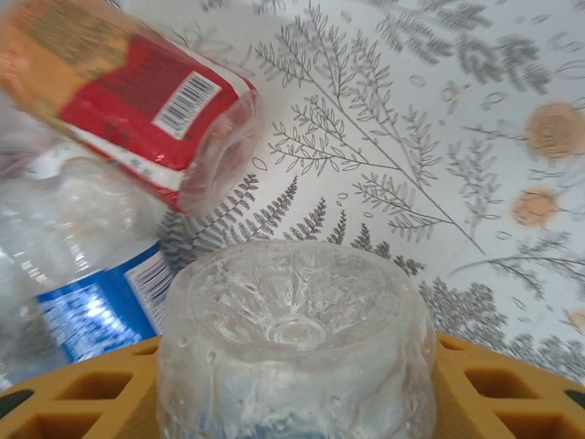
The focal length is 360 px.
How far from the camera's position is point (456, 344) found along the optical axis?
8.2cm

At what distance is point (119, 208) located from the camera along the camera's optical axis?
0.504 ft

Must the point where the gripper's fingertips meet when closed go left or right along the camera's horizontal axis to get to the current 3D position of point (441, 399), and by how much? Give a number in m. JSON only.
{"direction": "right", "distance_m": 0.028}

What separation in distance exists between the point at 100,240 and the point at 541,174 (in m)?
0.212

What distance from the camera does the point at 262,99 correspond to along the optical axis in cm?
18.4

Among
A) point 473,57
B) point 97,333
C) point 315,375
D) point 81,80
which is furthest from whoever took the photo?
point 473,57

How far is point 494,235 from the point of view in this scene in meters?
0.188

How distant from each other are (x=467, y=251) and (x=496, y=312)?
1.52 inches

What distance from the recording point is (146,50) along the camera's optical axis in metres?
0.131

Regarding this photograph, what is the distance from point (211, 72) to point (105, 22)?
0.146 feet

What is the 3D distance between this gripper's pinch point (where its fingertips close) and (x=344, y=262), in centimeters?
2.6

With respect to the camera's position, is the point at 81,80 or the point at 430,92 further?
the point at 430,92

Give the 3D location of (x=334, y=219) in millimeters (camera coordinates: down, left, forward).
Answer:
(0, -22, 191)

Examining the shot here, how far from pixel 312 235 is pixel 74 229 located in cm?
11.0

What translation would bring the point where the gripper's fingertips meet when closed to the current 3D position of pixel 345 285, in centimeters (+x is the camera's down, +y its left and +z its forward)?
(-1.7, -1.3, -0.3)

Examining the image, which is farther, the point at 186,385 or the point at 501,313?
the point at 501,313

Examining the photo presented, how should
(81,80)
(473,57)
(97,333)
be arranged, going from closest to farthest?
(81,80)
(97,333)
(473,57)

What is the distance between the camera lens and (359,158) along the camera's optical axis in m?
0.186

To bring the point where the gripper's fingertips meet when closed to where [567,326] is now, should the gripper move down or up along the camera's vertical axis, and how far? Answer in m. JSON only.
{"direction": "down", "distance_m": 0.024}

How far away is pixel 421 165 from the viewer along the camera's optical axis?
0.607 feet

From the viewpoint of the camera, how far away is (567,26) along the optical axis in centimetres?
17.2

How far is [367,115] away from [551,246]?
11.9 cm

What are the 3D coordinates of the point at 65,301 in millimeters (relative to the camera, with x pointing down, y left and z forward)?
(34, 93, 146)

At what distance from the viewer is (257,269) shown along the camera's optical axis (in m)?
0.092

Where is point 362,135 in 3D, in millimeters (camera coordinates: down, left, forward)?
(-42, -35, 184)

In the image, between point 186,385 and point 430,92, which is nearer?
point 186,385

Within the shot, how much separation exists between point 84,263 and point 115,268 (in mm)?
13
